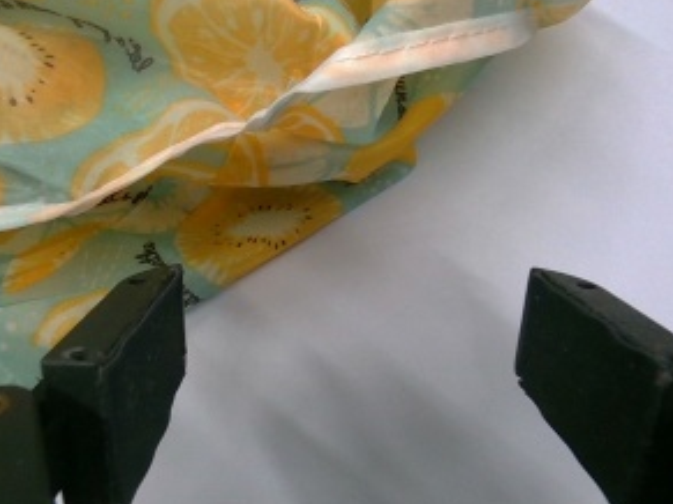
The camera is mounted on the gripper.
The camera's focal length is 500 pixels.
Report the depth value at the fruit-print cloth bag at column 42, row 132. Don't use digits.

Ten centimetres.

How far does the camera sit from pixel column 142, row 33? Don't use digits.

Eleven centimetres.

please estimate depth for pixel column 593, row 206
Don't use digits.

Sixteen centimetres.

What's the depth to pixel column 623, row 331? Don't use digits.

Seven centimetres.

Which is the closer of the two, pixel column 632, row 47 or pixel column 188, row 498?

Pixel column 188, row 498.

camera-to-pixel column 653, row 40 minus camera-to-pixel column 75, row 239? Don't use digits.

Eight centimetres.

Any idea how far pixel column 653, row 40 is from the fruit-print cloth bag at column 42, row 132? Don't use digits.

Twenty-one centimetres.

